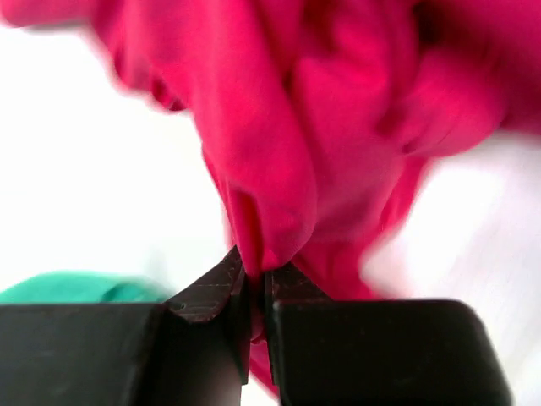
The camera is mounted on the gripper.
red fabric pixel: [338, 127]
